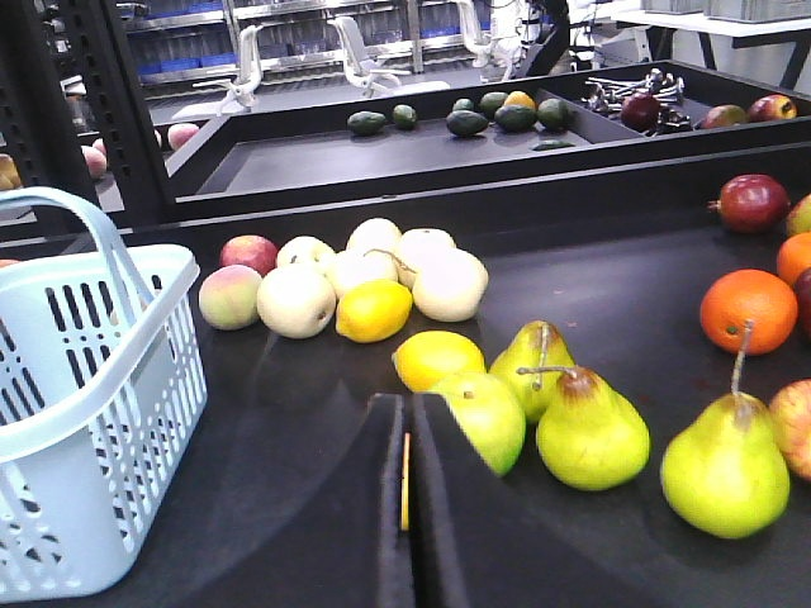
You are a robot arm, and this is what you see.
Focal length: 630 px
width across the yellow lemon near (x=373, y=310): 3.1 inches
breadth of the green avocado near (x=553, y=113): 2.9 inches
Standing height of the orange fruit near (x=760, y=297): 2.7 inches
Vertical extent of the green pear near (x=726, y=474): 3.4 inches
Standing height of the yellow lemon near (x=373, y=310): 2.1 inches
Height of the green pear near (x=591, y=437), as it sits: 3.5 inches
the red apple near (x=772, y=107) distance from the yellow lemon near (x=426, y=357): 37.2 inches
